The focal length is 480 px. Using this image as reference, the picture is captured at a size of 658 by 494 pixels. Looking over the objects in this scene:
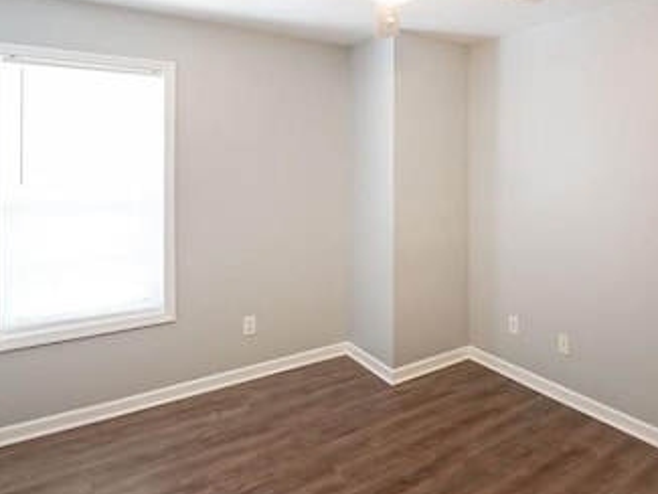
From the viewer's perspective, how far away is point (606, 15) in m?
2.40

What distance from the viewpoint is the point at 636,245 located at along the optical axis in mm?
2454

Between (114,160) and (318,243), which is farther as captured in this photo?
(318,243)

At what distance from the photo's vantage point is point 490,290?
3486 millimetres

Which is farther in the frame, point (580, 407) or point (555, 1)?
point (580, 407)

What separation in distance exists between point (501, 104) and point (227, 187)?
78.5 inches

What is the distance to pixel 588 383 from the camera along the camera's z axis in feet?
9.31

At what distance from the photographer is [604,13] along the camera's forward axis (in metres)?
2.40

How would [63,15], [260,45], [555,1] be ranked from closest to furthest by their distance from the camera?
[555,1]
[63,15]
[260,45]

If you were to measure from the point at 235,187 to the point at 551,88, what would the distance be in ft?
7.26

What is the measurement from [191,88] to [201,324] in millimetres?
1539

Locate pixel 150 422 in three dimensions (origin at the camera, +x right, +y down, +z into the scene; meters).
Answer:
(-0.97, 0.96, 3.12)

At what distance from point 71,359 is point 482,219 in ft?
8.96

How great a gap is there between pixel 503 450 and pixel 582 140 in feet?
5.93

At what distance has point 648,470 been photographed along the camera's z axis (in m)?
2.29

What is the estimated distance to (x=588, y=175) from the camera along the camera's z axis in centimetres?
266

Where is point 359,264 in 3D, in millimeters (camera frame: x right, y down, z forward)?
(266, 99, 3704)

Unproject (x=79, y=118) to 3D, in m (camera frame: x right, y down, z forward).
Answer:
(-1.40, -0.77, 2.93)

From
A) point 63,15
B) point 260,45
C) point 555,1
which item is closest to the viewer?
point 555,1

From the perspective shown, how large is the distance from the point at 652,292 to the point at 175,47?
3171mm

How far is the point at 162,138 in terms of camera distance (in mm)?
3124

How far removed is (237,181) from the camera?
133 inches

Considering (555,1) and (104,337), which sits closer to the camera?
(555,1)
